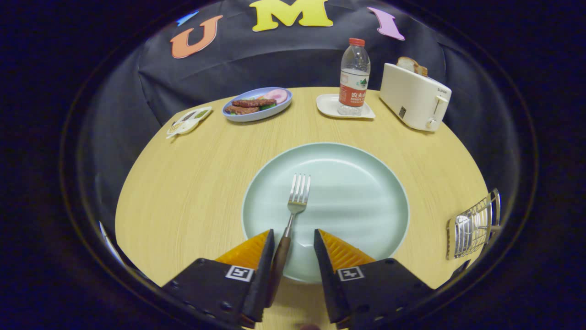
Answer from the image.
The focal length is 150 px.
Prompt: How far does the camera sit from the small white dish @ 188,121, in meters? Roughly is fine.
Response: About 0.37m

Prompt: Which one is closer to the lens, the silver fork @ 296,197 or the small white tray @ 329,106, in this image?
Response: The silver fork

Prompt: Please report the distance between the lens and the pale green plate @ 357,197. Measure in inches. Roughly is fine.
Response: About 7in

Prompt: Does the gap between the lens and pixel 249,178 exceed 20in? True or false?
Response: False

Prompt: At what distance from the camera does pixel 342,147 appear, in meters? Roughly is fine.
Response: About 0.22m

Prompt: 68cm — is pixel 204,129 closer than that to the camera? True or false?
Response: True

